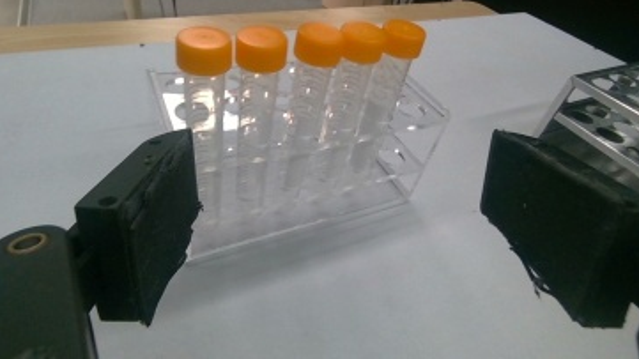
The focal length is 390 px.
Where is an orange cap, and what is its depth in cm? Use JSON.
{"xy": [202, 43], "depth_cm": 13.9}
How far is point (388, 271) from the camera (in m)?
0.221
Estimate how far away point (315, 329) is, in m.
0.189
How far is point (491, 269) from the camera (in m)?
0.232
